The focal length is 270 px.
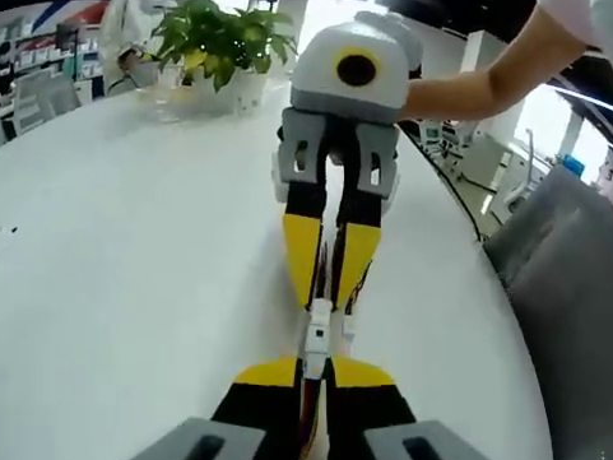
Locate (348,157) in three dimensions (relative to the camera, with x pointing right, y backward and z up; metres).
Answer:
(0.029, -0.180, 0.050)

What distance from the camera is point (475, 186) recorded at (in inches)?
130.81

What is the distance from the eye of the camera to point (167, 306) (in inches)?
6.86

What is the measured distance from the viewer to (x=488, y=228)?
2361 millimetres

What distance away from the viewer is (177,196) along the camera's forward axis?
29.1 centimetres

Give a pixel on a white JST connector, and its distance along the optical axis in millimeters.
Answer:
[316,343], 120 millimeters

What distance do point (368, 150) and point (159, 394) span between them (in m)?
0.203

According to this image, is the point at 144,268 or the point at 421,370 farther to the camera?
the point at 144,268

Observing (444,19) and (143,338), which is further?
(444,19)

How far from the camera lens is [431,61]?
13.401 feet

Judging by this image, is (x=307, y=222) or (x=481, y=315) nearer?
(x=307, y=222)

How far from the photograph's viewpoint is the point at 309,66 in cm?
13.7

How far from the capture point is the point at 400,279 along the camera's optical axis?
0.242 metres

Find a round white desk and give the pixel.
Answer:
(65,323)

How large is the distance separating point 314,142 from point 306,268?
0.265 ft

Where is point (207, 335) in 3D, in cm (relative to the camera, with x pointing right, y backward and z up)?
(-6.8, -16.3, -7.1)

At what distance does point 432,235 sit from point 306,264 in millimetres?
247

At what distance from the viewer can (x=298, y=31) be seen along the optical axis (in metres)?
4.212

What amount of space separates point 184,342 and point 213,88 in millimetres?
587
